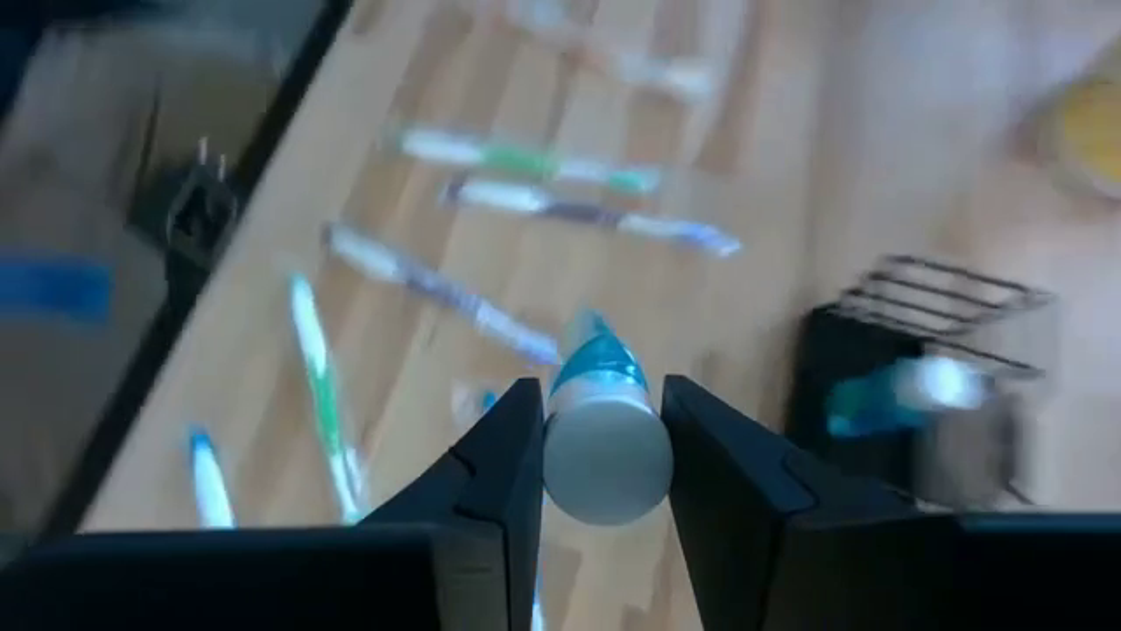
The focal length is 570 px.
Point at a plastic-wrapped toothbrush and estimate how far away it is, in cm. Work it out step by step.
Position in the image: (375, 260)
Opposite edges: (326, 233), (558, 352)
Apparent span = sqrt((558 - 326)^2 + (352 - 233)^2) = 261 px
Real span: about 17.3 cm
Depth = focal length * real span / apparent span = 570 * 17.3 / 261 = 37.8 cm
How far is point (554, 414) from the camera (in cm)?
9.7
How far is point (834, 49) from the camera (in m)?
0.439
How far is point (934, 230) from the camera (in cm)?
39.0
